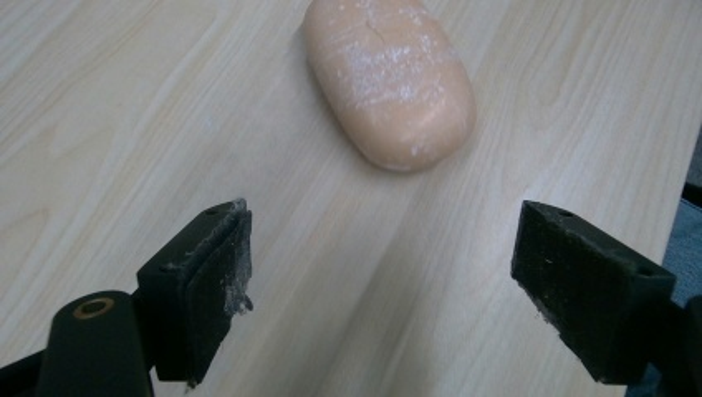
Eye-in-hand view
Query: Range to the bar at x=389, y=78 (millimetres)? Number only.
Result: 137
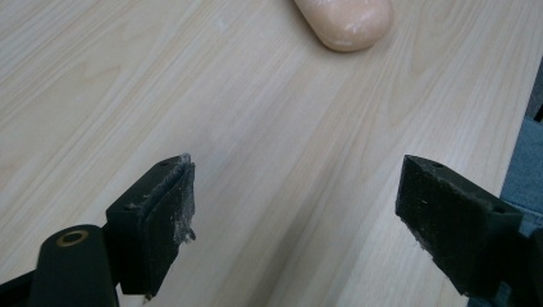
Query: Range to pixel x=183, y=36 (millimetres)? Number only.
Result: 188
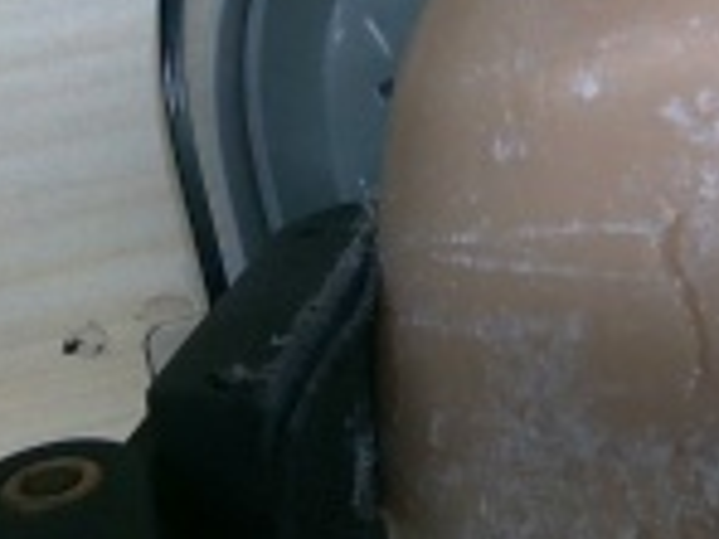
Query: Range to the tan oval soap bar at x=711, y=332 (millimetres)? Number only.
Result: 75
